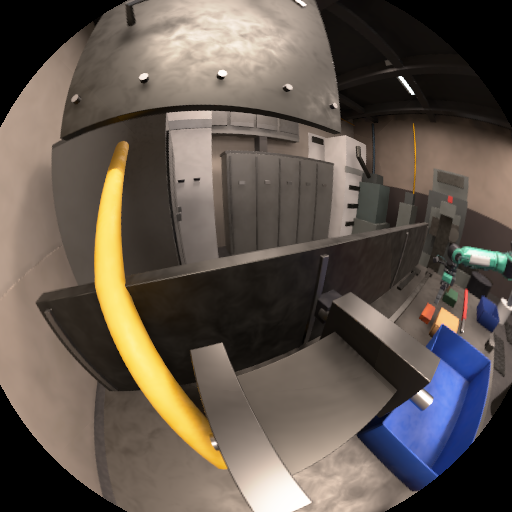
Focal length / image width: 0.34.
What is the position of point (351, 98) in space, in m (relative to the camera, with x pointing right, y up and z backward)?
(2.300, 3.793, -2.442)

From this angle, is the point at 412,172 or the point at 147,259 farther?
the point at 412,172

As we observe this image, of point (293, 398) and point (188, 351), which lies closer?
point (293, 398)

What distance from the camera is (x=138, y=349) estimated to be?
177 millimetres

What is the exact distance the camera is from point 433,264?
6.077ft

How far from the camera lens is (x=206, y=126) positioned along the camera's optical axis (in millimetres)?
1885

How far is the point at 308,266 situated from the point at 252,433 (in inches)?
12.71

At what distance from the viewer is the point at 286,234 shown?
11.597 ft

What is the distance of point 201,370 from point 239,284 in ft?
0.54

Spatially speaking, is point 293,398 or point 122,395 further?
point 122,395

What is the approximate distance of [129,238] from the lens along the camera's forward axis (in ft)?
3.31

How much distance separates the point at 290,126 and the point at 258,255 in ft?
12.41

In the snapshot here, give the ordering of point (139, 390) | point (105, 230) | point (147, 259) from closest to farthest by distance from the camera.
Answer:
point (105, 230), point (139, 390), point (147, 259)

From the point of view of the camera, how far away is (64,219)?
2.264ft

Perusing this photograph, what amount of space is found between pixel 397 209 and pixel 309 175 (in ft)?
8.91

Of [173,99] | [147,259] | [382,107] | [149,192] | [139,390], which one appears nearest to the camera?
[173,99]

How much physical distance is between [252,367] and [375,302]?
63.2 cm

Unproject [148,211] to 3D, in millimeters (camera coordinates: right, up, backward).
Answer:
(-745, 309, -1009)

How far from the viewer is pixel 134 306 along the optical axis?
221 mm

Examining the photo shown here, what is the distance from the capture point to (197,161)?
6.806 feet

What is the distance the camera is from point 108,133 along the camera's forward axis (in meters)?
0.65

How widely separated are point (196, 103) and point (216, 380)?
0.55 m

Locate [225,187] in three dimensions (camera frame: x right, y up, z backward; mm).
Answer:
(-529, 1188, -2801)
